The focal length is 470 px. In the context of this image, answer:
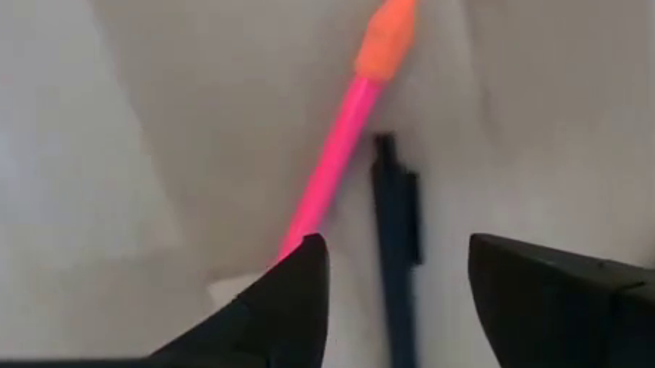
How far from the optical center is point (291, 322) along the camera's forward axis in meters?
0.071

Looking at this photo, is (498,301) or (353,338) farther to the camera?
(353,338)

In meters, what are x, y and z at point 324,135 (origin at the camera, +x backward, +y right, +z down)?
(-0.129, -0.001, -0.013)

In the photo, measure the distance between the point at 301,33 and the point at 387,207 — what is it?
0.053 m

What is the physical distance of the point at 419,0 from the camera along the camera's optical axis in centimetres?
11.6

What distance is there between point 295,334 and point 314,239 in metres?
0.034

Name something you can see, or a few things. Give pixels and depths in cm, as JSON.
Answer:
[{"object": "black pen", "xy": [398, 263], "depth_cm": 13.8}, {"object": "pink-red crayon", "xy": [337, 154], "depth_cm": 12.6}]

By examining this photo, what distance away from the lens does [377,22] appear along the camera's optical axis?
0.116 meters

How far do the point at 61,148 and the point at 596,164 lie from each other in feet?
0.498

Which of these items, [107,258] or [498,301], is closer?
[498,301]

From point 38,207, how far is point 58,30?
53 millimetres

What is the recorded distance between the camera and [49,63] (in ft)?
0.422

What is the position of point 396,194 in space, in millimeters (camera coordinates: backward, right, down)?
(-131, 20, 3)

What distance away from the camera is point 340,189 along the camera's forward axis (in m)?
0.134

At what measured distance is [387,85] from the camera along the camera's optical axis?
0.123 metres

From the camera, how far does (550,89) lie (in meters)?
0.120

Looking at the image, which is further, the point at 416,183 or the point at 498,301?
the point at 416,183

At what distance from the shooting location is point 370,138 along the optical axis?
0.128m
